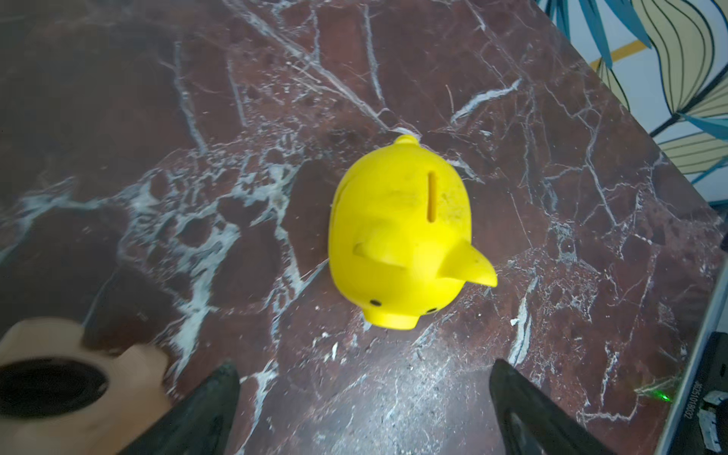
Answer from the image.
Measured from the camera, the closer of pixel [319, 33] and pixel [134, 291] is pixel [134, 291].
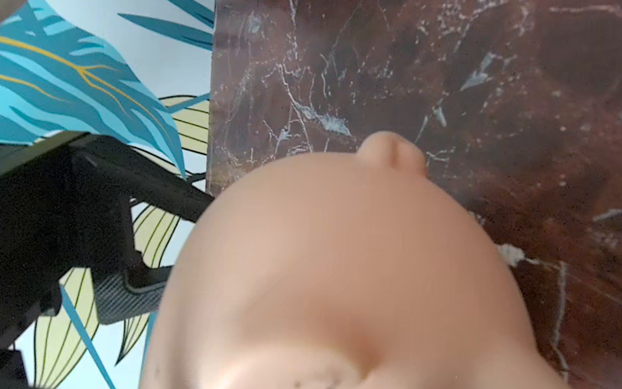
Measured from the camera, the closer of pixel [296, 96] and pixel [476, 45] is pixel [476, 45].
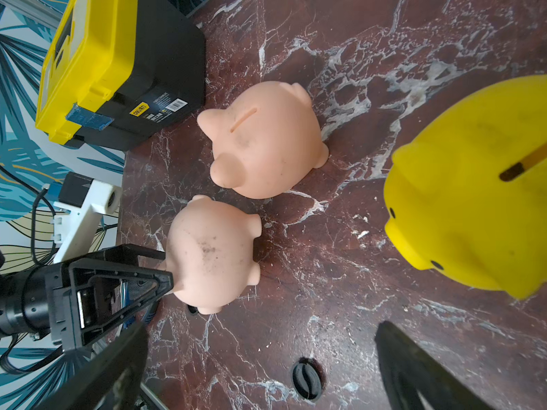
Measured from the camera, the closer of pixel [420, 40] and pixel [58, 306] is pixel [58, 306].
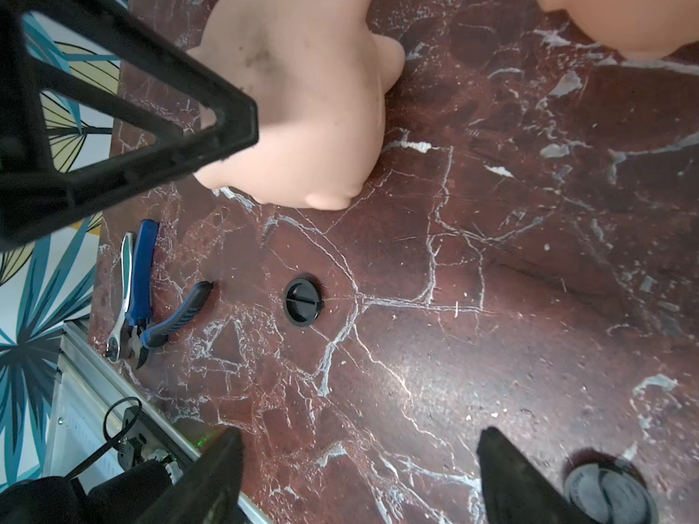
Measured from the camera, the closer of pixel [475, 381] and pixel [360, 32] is pixel [360, 32].
